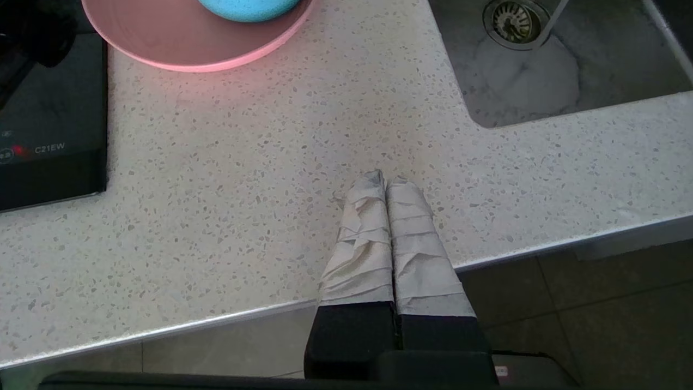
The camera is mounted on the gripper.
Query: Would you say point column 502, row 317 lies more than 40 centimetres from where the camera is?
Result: yep
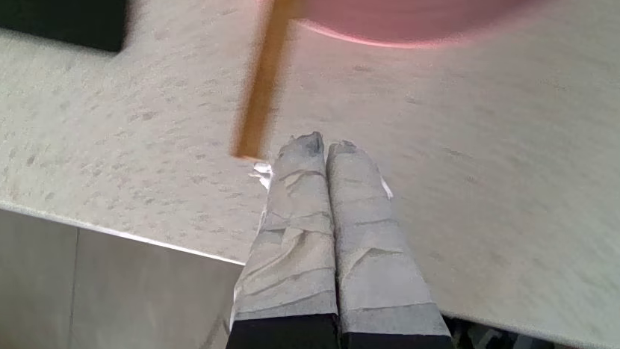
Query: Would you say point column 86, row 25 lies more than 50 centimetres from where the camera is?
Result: nope
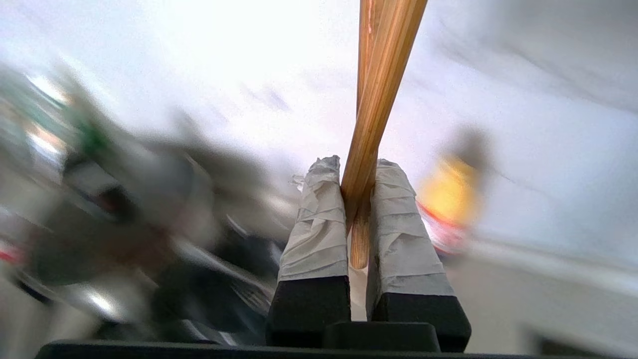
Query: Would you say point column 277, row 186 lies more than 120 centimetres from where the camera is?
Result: nope
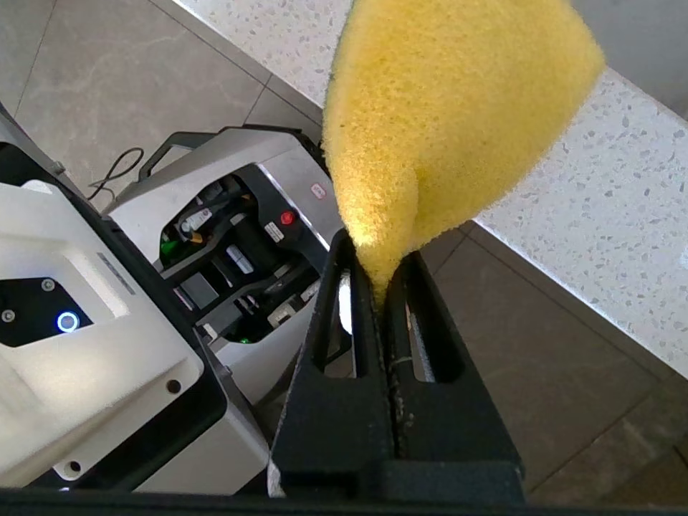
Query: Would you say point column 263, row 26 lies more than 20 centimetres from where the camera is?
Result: yep
